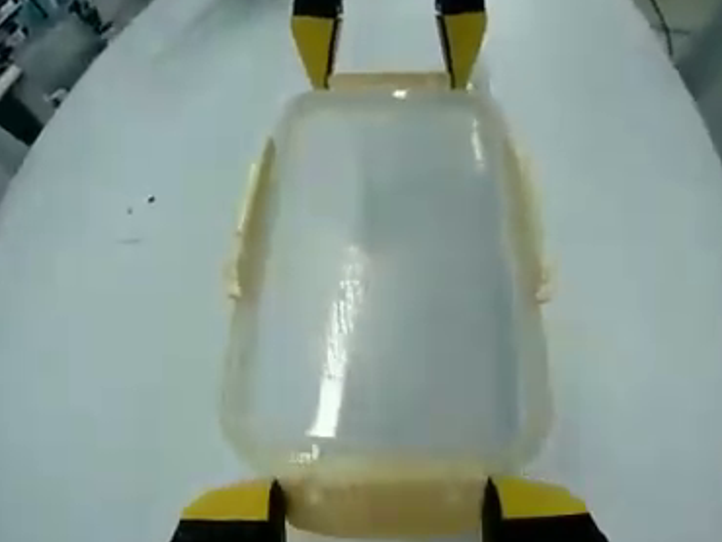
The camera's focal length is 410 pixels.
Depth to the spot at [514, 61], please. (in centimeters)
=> It's roughly 38.1 centimeters from the lens.
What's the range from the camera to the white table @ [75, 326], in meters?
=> Estimated at 0.375 meters.
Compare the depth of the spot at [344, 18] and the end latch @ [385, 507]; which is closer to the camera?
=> Going with the end latch @ [385, 507].
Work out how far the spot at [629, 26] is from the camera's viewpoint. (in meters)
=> The camera is 0.377 meters from the spot at [629, 26].
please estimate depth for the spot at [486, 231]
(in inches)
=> That's 7.9 inches.
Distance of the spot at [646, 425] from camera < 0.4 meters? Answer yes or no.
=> Yes
